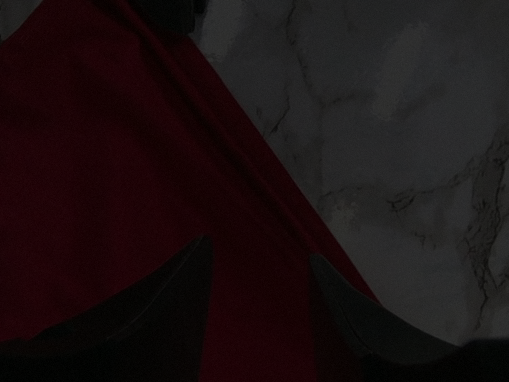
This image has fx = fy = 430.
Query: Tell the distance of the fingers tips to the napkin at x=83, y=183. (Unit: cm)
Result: around 9.1 cm
